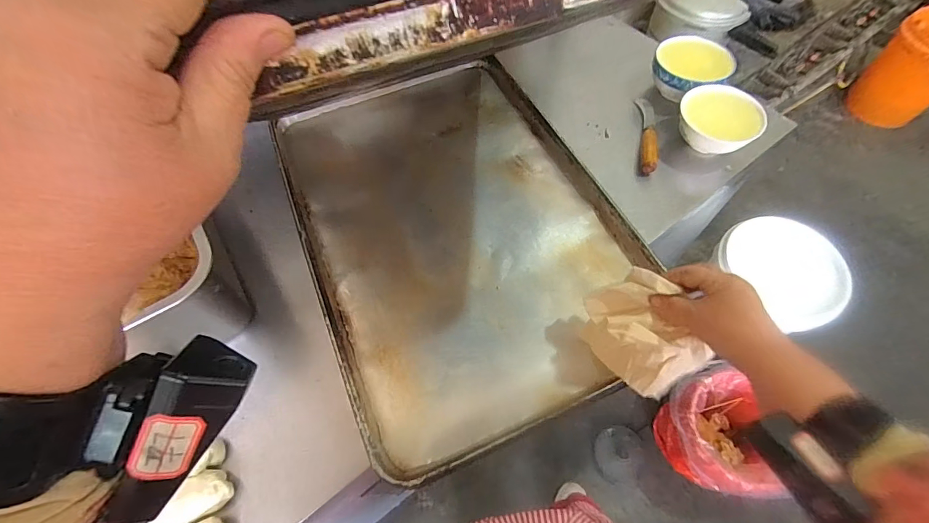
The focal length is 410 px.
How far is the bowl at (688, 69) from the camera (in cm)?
70.8
